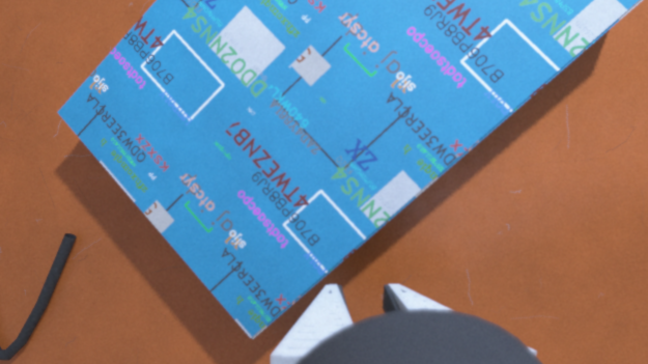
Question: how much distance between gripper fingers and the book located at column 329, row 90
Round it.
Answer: 8 cm.

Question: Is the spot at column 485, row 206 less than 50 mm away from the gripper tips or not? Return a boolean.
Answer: False

